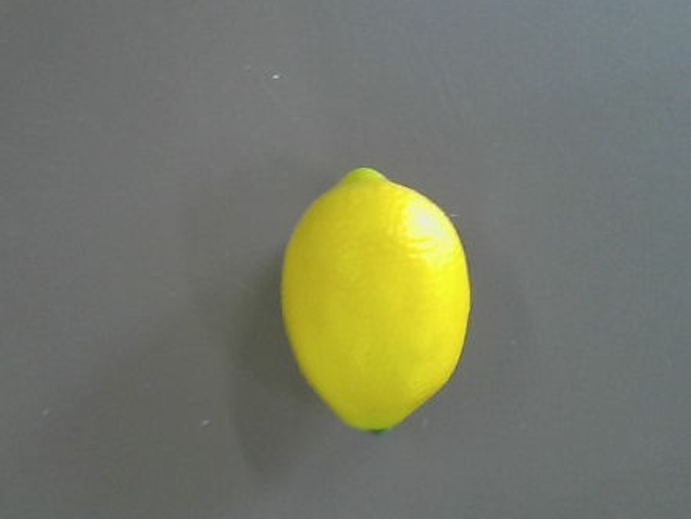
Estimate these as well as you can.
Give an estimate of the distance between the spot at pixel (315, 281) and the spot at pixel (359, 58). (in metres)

Just about 0.104 metres.

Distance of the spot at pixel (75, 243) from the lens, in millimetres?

Depth: 257 millimetres.

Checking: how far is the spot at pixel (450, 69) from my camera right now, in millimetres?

That's 291 millimetres.

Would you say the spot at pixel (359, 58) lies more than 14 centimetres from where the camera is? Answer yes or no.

yes

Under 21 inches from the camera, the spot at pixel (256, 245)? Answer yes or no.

yes

